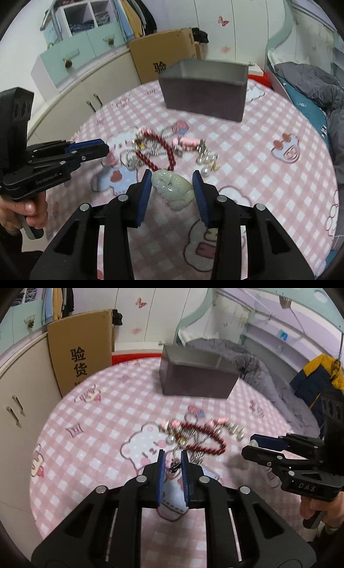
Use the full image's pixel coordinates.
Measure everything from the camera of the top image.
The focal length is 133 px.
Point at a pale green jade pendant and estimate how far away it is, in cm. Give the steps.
Position in the image: (174, 191)
Opposite edges: (161, 197), (184, 177)
Span in pixels = √((184 − 161)² + (197 − 177)²) = 30 px
Real span ≈ 2.8 cm
Distance from the camera = focal length × real span ÷ span in pixels = 133 × 2.8 ÷ 30 = 12.4 cm
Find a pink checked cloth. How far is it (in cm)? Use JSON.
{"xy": [247, 150], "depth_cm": 15.6}
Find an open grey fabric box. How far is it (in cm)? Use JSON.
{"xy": [204, 94], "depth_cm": 18.5}
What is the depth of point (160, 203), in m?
0.138
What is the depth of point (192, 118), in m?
0.219
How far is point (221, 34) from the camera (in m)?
1.028
